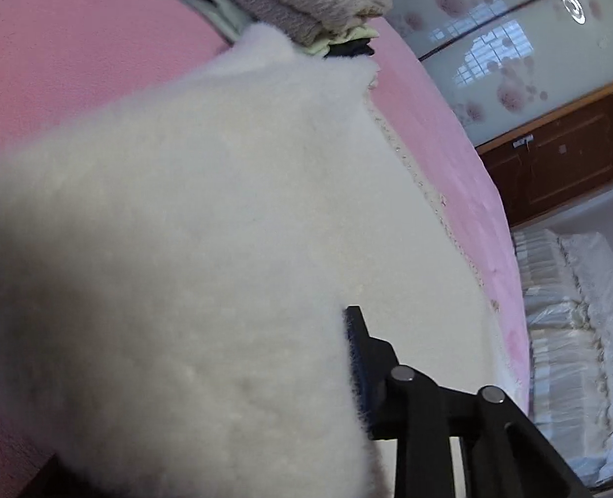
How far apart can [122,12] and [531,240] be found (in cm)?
204.8

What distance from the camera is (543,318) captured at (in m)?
1.05

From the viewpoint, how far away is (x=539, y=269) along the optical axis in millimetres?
1291

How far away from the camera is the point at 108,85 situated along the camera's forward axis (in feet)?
0.33

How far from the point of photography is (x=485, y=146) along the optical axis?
169.0 centimetres

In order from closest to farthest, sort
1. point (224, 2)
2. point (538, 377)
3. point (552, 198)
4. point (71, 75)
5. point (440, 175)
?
point (71, 75)
point (224, 2)
point (440, 175)
point (538, 377)
point (552, 198)

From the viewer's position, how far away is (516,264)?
901mm

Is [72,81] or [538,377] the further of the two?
[538,377]

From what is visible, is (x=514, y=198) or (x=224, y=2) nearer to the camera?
(x=224, y=2)

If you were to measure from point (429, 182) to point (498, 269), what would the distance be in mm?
363

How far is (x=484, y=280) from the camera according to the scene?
0.46m

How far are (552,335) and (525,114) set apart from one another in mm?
1371

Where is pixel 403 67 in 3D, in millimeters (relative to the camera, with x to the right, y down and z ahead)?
(265, -490, 687)

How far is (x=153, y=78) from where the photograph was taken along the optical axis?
0.12 m

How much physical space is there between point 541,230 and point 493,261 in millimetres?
1416

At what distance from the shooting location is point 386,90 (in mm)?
453

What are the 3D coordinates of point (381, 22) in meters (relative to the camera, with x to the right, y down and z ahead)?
(0.267, -0.796, 0.831)

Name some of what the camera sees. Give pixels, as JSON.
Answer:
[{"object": "garment", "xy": [187, 250]}]
